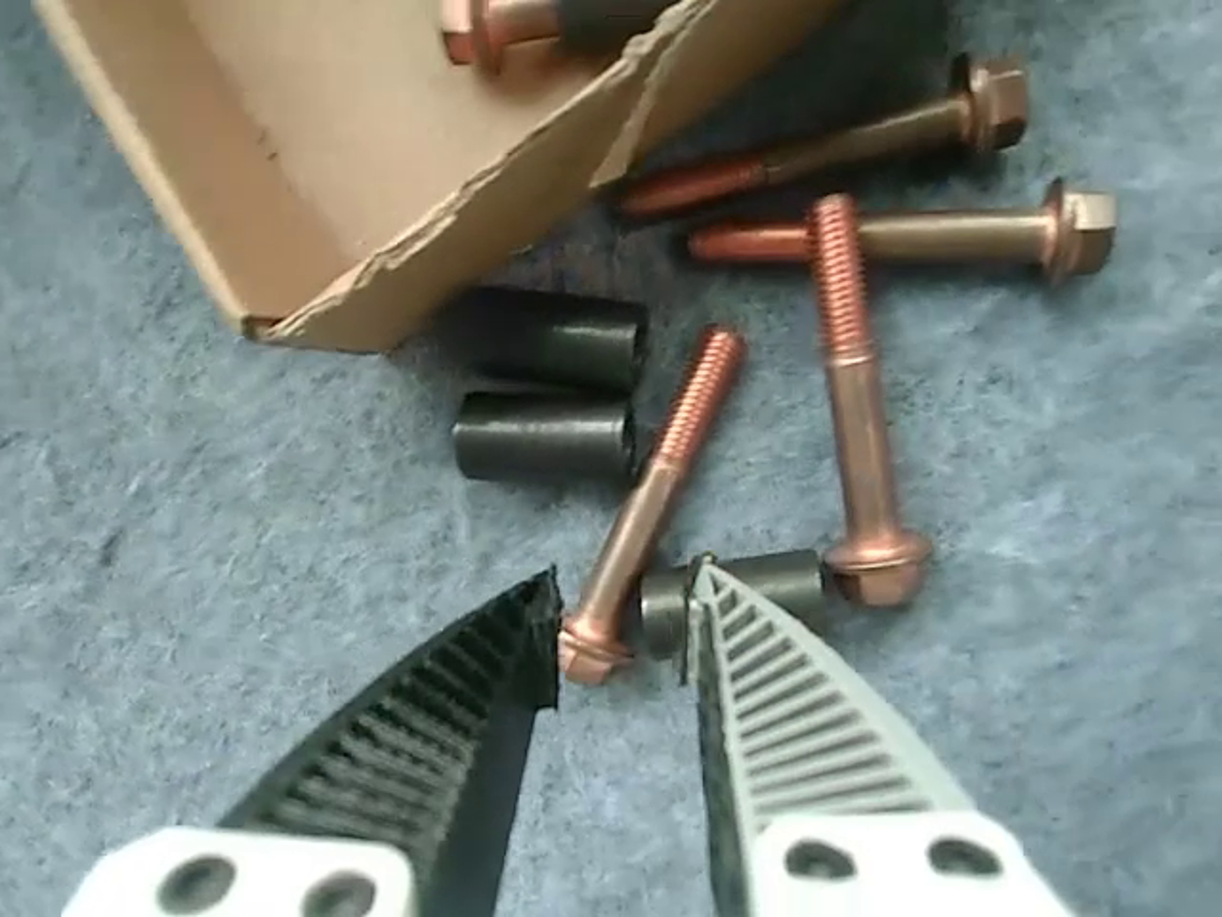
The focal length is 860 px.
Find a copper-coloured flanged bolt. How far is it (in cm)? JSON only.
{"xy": [659, 476], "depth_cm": 16.9}
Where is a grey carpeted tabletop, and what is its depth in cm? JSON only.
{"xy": [172, 497], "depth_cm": 20.1}
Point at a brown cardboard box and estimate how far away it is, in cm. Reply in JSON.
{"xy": [287, 174], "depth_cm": 19.1}
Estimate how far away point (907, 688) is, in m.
0.170
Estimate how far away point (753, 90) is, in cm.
17.3
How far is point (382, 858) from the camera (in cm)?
7.4
